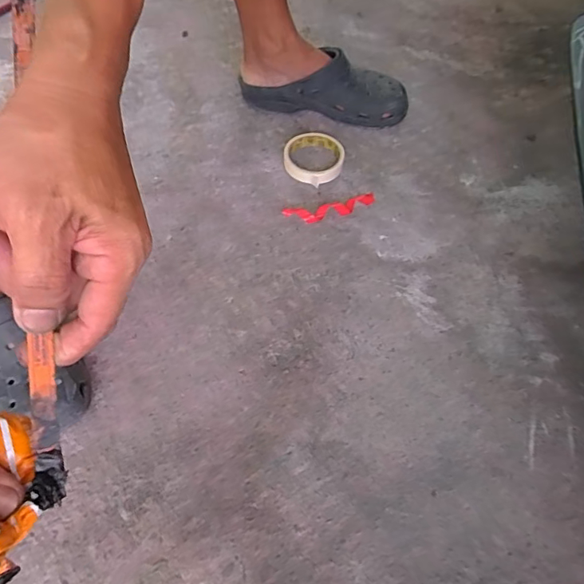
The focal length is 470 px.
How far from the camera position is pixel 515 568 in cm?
42.8

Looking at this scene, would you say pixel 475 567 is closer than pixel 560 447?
Yes

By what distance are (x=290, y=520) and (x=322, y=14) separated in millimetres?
959

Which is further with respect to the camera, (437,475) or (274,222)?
(274,222)

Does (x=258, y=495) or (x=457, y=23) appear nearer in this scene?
(x=258, y=495)

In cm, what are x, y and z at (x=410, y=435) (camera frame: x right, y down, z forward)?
(12.3, 14.9, 49.3)

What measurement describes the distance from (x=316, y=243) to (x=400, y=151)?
9.50 inches

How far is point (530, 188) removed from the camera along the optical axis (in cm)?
71.4

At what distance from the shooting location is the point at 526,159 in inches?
29.86

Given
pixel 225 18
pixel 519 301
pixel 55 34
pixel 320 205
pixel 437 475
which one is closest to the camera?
pixel 55 34

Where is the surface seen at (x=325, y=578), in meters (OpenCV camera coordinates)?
(0.029, 0.254, 0.419)

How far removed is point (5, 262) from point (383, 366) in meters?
0.40

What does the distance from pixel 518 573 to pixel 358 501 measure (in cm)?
15.2

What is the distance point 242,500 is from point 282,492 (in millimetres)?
39

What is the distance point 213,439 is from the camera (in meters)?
0.48

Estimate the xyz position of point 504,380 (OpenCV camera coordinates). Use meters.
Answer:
(0.240, 0.099, 0.533)

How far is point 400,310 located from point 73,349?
417mm

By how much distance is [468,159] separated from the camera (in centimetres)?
74.9

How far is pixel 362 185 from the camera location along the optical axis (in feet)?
2.29

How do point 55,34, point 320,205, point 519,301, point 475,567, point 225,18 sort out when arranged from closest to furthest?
point 55,34
point 475,567
point 519,301
point 320,205
point 225,18

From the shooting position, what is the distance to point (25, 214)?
0.653 ft

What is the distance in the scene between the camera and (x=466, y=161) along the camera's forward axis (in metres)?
0.75

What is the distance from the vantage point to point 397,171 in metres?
0.73
